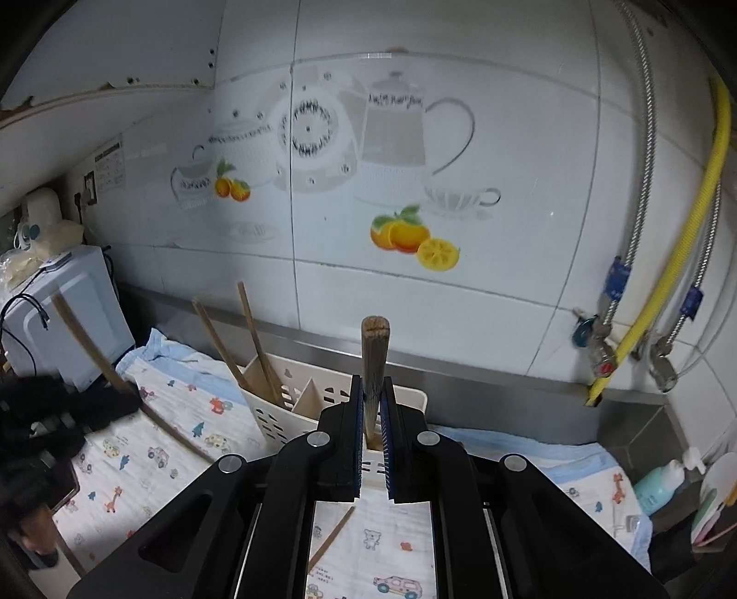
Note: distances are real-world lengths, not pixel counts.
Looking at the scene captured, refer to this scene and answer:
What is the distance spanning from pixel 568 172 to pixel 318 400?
0.378 meters

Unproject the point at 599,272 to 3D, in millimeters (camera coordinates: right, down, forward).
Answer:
(266, -47, 242)

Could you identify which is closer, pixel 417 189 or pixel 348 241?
pixel 417 189

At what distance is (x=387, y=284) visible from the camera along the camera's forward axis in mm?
333

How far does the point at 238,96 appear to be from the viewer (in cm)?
24.7

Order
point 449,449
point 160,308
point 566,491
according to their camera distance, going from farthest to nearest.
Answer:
point 160,308, point 566,491, point 449,449

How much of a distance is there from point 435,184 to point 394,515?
38.1cm

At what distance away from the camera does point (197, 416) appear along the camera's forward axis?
379 millimetres

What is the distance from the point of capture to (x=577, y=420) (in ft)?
1.070

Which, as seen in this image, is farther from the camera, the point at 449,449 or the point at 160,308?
the point at 160,308

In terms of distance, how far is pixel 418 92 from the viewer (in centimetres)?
21.1

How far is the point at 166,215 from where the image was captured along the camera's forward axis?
1.223ft

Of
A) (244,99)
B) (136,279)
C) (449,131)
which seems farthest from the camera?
(136,279)

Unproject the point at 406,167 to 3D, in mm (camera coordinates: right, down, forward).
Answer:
(39, -146, 258)

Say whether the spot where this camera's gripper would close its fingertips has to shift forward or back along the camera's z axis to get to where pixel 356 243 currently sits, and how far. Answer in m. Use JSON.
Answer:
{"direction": "forward", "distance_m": 0.189}

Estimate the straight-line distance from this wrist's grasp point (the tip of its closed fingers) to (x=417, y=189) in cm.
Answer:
21.9

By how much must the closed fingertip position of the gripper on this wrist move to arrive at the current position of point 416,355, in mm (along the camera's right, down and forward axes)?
(64, 20, 245)

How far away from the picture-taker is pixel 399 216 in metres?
0.287

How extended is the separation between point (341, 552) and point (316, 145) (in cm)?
45.8

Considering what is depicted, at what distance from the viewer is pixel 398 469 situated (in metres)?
0.073

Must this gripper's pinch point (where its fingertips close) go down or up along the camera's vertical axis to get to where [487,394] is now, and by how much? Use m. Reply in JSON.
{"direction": "down", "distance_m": 0.071}

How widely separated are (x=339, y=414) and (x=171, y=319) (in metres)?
0.532

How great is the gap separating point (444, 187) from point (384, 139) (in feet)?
0.257

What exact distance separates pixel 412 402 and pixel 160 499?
0.373 m

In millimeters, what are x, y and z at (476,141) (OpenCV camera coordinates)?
(105, -166, 223)

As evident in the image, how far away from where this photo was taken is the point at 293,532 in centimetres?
4.6

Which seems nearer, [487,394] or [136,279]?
[487,394]
